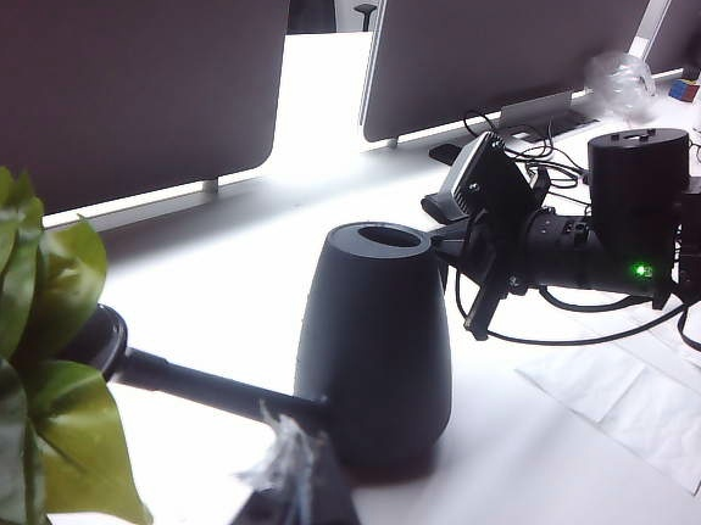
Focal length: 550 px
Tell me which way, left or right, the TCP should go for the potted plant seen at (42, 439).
Left
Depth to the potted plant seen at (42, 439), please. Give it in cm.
~17.8 centimeters
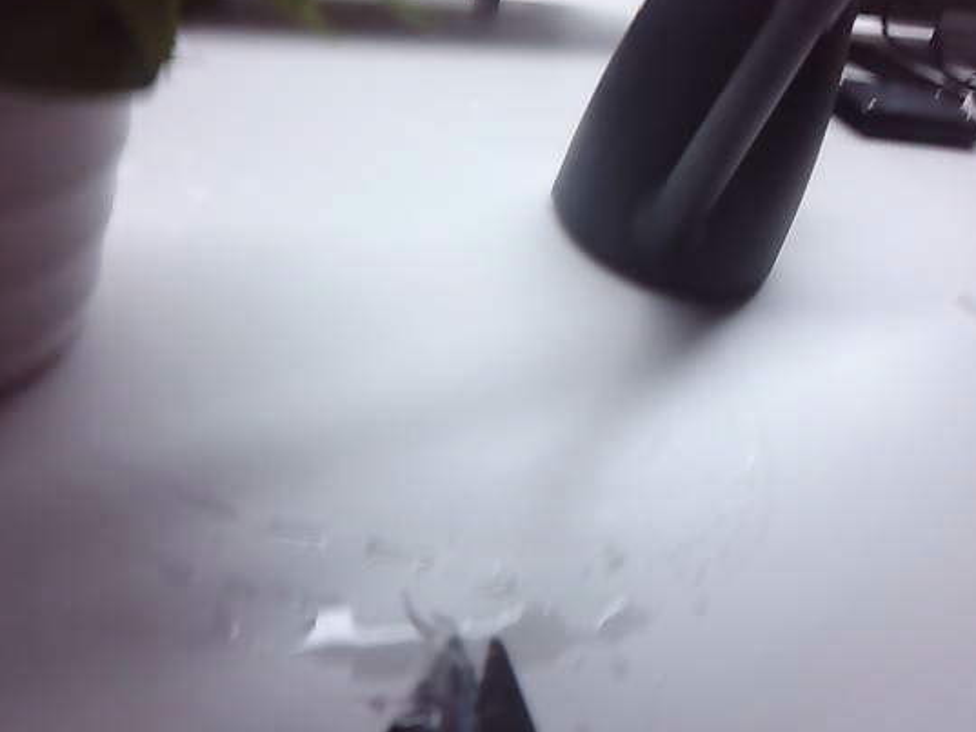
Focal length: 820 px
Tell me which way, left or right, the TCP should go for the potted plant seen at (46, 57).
Left
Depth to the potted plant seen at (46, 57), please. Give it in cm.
~15.8 centimeters
